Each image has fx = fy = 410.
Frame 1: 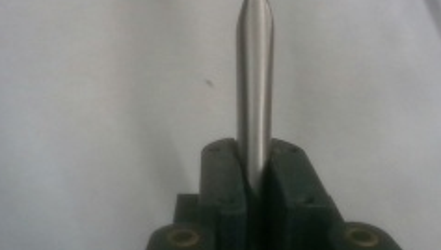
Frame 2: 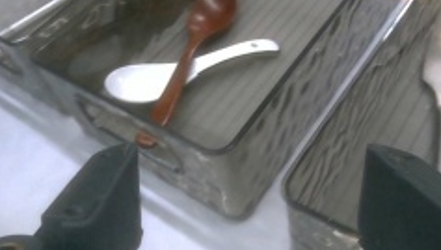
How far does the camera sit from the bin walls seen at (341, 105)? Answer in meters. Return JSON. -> {"estimate_m": 0.191}
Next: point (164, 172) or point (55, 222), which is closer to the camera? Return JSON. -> {"estimate": "point (55, 222)"}
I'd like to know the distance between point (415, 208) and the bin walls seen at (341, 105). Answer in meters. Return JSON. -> {"estimate_m": 0.116}
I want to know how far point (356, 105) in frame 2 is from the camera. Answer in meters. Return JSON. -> {"estimate_m": 0.212}
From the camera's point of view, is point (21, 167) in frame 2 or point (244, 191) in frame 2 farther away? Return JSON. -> {"estimate": "point (21, 167) in frame 2"}
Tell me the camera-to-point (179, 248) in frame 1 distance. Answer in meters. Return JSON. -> {"estimate_m": 0.063}
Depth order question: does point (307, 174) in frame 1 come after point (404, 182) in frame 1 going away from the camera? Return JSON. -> {"estimate": false}
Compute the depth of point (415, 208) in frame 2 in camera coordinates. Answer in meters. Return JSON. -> {"estimate_m": 0.078}
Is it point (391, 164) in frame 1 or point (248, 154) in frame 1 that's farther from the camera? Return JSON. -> {"estimate": "point (391, 164) in frame 1"}
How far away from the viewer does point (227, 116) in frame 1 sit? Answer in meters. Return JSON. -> {"estimate_m": 0.152}
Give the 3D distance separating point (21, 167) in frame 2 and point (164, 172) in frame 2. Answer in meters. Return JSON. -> {"estimate_m": 0.123}
